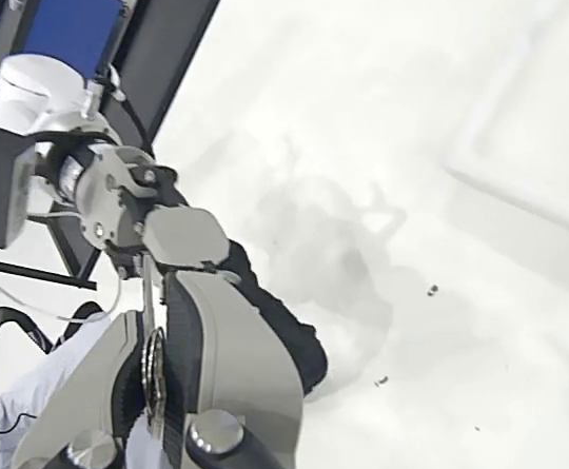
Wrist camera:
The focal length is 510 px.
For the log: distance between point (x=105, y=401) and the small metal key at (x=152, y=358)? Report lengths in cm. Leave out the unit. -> 1.7
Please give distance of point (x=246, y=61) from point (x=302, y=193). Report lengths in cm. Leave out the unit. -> 21.6
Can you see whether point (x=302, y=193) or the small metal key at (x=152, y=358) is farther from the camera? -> point (x=302, y=193)
